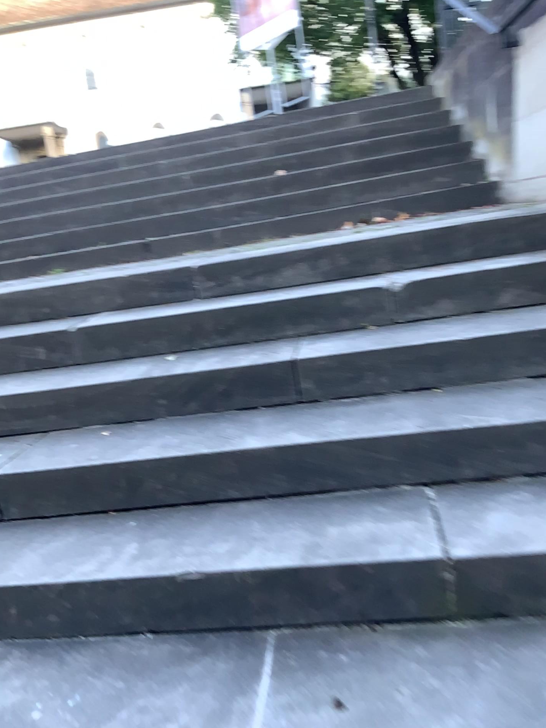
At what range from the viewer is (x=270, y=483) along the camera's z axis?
5.30ft

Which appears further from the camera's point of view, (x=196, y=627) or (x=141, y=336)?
(x=141, y=336)

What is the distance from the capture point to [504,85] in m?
3.77

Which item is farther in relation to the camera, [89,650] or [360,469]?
[360,469]

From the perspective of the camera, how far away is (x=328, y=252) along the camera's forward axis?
2470 mm

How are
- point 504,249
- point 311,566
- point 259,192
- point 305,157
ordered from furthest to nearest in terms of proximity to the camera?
point 305,157 > point 259,192 > point 504,249 > point 311,566

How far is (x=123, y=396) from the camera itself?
1.99m

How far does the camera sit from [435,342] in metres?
1.81

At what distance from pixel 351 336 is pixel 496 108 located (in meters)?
2.70

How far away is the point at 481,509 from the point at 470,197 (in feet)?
8.47

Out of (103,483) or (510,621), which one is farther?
(103,483)

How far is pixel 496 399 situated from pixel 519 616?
608mm

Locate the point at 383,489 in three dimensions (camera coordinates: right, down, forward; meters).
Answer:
(0.28, 0.32, 1.58)

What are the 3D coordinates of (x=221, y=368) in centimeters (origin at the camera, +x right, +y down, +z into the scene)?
(-16, 1, 194)

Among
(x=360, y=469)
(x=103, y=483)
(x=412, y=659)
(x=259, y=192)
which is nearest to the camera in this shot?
(x=412, y=659)

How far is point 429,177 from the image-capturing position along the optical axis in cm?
410

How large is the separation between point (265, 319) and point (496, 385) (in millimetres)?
821

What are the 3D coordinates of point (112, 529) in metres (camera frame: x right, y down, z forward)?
(-0.42, 0.43, 1.62)

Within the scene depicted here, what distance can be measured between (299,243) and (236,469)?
50.0 inches

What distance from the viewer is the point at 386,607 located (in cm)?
129

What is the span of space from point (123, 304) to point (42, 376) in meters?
0.51

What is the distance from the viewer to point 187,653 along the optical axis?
1.33 meters

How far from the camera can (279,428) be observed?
174 centimetres
